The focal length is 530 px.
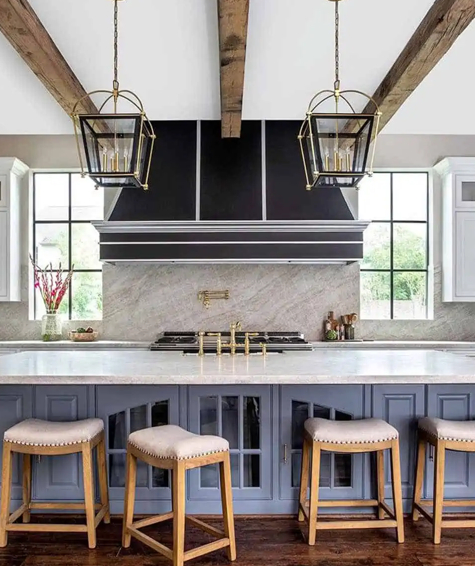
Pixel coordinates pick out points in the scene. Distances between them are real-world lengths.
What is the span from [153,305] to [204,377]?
293 cm

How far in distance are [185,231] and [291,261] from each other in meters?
0.94

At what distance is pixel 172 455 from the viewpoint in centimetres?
225

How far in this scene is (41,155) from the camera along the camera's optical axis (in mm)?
5340

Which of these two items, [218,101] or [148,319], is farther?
[148,319]

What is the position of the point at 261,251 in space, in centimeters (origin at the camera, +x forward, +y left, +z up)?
(440, -20, 26)

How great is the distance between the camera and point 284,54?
311 centimetres

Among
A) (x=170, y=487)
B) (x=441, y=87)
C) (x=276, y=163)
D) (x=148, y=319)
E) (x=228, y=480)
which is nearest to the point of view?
(x=228, y=480)

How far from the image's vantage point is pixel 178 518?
7.25 ft

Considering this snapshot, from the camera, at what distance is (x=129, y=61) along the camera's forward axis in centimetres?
318

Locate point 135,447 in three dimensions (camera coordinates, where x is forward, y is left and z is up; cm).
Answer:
(242, 47, -75)

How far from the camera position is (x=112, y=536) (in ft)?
8.63

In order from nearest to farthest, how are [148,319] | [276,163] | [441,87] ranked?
[441,87], [276,163], [148,319]

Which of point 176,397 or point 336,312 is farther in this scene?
point 336,312

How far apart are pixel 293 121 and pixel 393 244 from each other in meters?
1.79

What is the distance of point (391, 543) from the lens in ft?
8.43

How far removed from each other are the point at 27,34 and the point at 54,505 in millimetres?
2372

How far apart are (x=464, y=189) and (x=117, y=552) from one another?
4.32 metres

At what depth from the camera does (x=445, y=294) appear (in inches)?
204

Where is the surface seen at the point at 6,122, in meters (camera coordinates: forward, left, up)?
(4.09, 1.78, 1.24)

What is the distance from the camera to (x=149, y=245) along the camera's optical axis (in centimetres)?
439

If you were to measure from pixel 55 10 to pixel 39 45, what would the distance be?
0.64ft

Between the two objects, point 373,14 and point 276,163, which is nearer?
point 373,14
